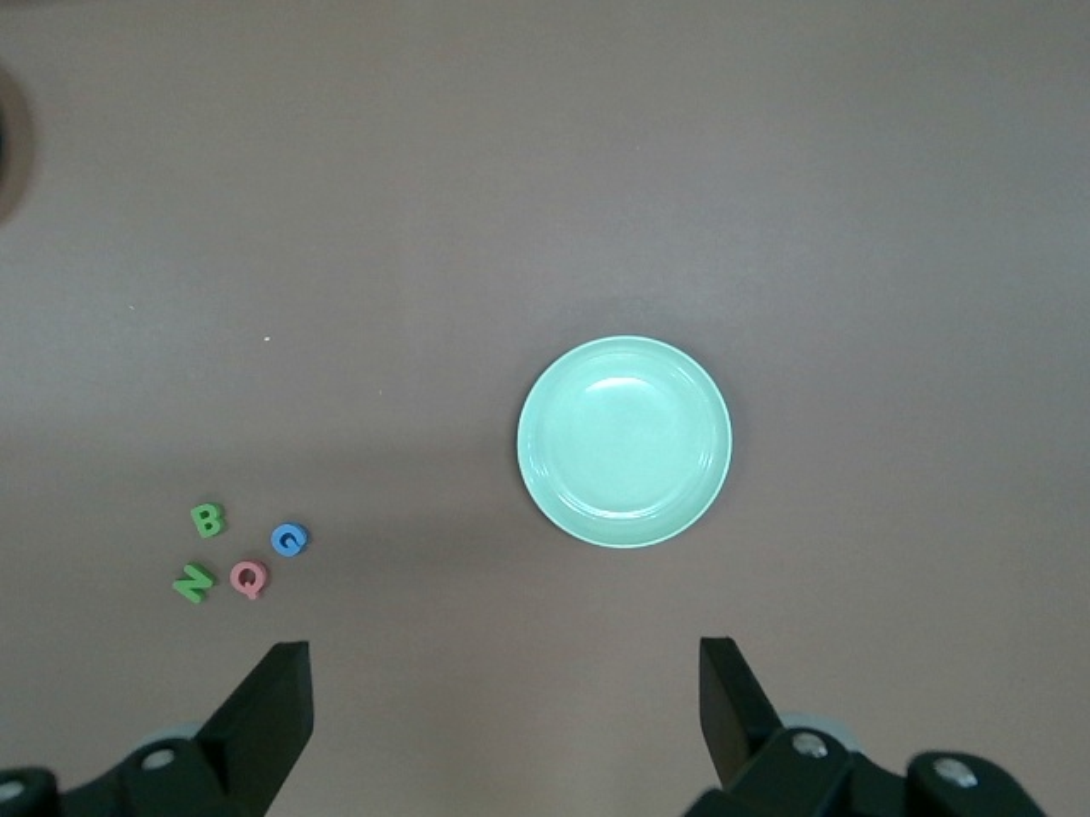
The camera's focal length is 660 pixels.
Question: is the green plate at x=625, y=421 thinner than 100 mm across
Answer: no

